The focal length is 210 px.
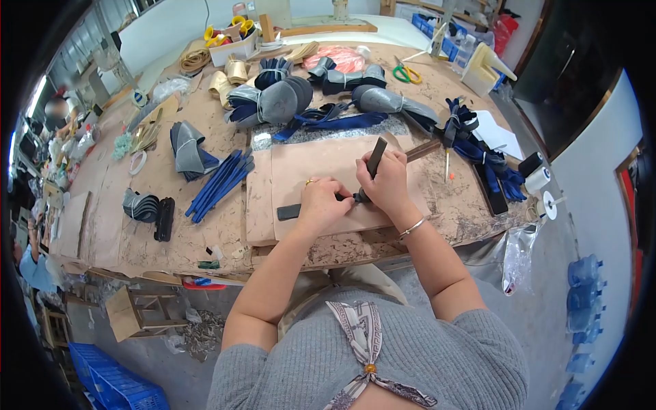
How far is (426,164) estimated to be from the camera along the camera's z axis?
1.551ft

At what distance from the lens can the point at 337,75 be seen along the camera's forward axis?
0.517 metres

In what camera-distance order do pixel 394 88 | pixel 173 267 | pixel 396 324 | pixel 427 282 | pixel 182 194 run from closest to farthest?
1. pixel 396 324
2. pixel 427 282
3. pixel 173 267
4. pixel 182 194
5. pixel 394 88

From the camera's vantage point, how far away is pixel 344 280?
0.566 metres

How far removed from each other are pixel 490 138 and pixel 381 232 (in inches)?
17.62

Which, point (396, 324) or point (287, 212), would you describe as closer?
point (396, 324)

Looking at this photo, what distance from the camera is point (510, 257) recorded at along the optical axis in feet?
1.467

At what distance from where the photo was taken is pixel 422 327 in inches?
8.49

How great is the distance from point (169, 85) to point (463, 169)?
3.366 ft

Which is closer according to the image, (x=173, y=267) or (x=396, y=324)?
(x=396, y=324)

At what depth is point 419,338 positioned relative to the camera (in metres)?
0.198

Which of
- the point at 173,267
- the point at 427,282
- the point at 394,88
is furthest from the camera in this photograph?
the point at 394,88

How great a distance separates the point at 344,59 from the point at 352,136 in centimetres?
35.6

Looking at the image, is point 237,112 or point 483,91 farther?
point 483,91

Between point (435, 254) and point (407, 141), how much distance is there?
281 mm

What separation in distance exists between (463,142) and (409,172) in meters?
0.198

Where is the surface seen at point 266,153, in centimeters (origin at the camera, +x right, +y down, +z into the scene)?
(-14.5, -11.1, 45.6)

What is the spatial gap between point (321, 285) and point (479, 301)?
16.50 inches

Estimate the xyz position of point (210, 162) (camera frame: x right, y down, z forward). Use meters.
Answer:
(-0.283, -0.094, 0.435)

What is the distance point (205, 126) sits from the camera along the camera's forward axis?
0.522 meters

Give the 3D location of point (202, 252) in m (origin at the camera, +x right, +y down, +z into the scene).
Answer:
(-0.272, 0.108, 0.384)

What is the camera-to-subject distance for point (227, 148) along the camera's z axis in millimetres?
488

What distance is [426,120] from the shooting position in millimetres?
474
